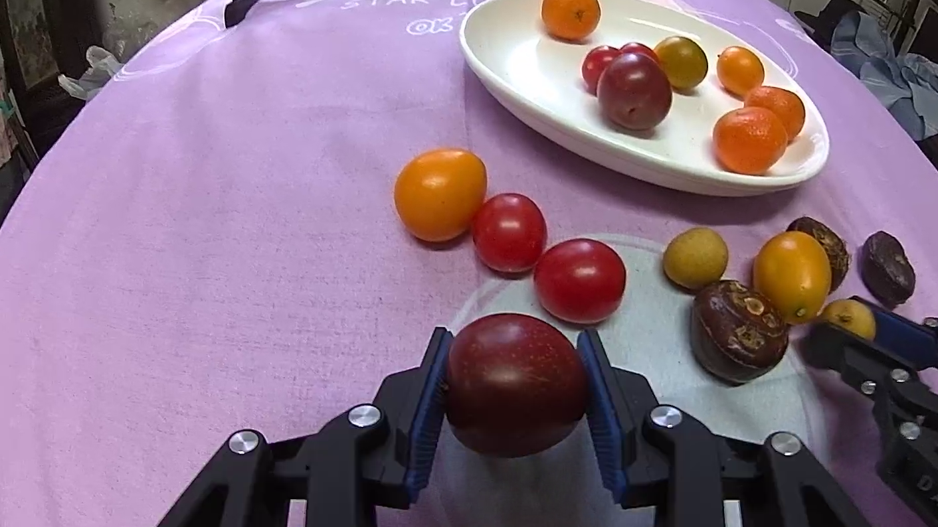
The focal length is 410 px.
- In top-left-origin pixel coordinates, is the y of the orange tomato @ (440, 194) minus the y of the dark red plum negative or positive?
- Negative
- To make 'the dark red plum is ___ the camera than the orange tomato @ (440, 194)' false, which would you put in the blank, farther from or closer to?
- Farther from
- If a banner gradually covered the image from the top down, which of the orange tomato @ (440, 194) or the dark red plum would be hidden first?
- The orange tomato
